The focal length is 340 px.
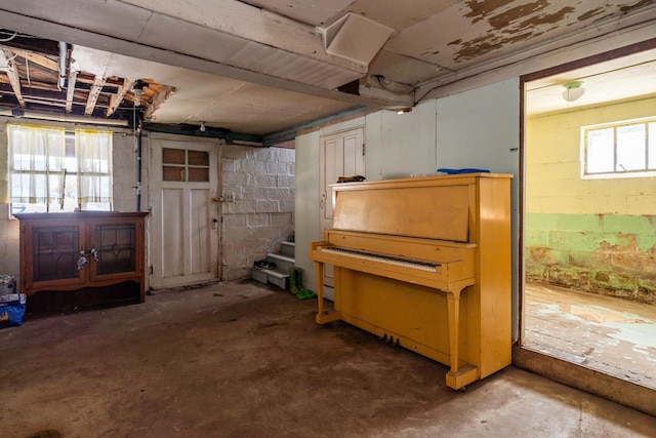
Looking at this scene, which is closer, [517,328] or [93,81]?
[517,328]

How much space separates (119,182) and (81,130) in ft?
2.46

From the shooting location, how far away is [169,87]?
3494 millimetres

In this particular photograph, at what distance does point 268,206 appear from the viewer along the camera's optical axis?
598cm

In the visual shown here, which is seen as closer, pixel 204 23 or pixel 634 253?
pixel 204 23

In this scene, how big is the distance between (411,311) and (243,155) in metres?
3.93

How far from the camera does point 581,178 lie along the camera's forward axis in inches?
175

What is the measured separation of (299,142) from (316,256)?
2181mm

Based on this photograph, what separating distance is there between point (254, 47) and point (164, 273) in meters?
4.08

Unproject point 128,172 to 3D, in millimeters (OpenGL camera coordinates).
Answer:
(-2741, 634, -4723)

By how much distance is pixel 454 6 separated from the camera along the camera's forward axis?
197 centimetres

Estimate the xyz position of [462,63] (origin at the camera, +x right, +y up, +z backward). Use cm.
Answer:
(110, 128, -281)

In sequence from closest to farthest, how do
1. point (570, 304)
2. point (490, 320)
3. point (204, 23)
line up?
point (204, 23) → point (490, 320) → point (570, 304)

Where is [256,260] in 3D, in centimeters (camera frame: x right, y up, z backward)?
(-122, -70, -590)

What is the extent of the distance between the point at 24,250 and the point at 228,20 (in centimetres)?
364

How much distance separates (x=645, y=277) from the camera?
391 centimetres

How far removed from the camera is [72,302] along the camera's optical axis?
14.0 ft

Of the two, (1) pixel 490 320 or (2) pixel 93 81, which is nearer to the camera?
(1) pixel 490 320

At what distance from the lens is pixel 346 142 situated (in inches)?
165

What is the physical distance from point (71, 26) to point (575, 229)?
5422 millimetres

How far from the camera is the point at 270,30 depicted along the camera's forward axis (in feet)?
6.45

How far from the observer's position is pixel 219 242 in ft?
18.2

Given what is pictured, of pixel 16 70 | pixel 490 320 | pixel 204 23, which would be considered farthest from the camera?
pixel 16 70
